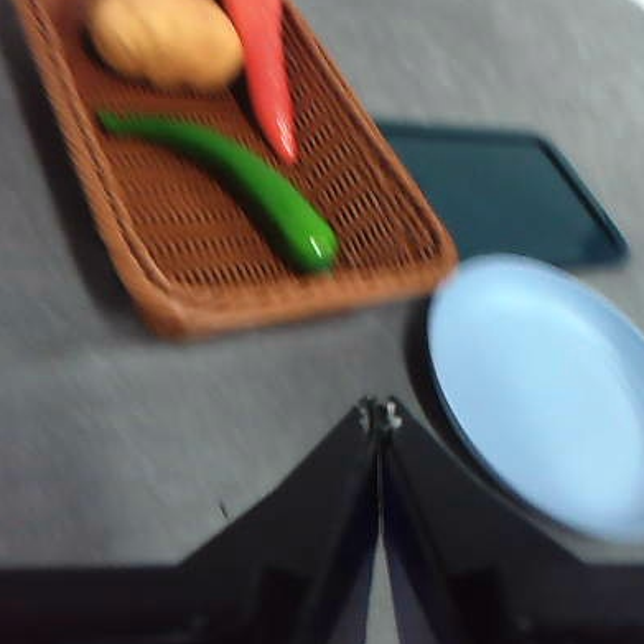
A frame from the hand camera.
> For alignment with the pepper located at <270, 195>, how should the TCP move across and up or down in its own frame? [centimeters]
6.1 to the left, 3.6 down
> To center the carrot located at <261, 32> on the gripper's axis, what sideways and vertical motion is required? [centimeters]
7.8 to the left, 4.7 up
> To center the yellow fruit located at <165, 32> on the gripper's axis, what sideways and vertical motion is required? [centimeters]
12.7 to the left, 4.9 up
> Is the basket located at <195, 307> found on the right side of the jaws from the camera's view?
no
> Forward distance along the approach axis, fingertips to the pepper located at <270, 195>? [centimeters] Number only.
29.6
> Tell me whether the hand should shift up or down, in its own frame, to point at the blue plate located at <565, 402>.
down
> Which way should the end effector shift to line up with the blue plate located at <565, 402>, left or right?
right
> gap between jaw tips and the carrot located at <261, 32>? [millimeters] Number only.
412
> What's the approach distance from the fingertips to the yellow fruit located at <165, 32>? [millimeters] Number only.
353
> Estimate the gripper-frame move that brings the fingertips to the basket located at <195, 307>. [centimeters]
7.9 to the left, 5.5 down, 18.0 forward
